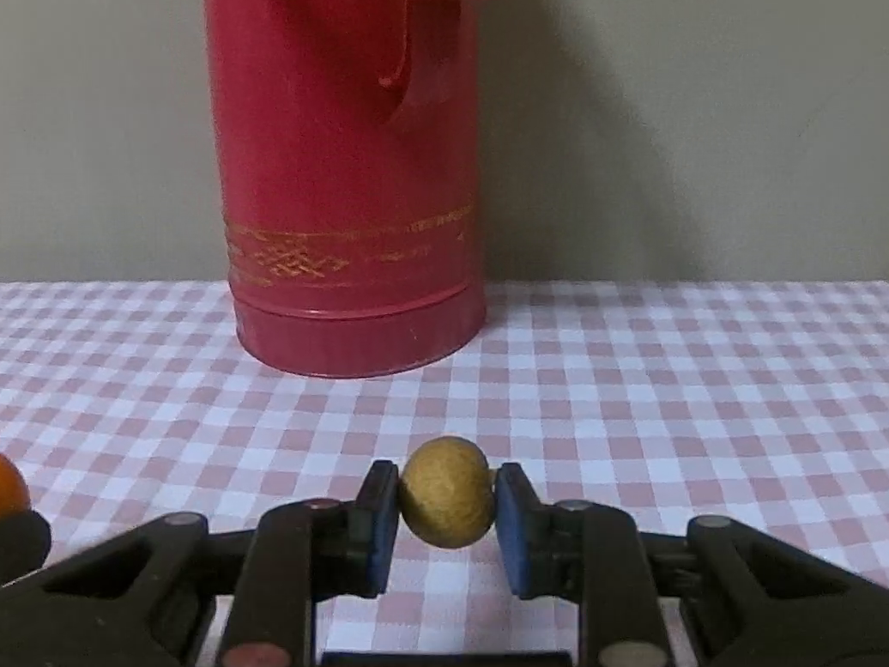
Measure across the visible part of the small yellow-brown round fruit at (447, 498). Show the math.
True span ≈ 2.5 cm
Endpoints: (447, 436), (447, 548)
Span in pixels = 548 − 436 = 112 px
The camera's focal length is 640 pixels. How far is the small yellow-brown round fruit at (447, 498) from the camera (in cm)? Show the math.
Depth = focal length × true span / span in pixels = 640 × 2.5 / 112 = 14.3 cm
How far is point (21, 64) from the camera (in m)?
0.410
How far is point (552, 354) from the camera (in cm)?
34.5
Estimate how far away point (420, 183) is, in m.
0.300
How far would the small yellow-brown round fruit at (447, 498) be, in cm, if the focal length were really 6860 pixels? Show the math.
Depth = focal length × true span / span in pixels = 6860 × 2.5 / 112 = 153.1 cm
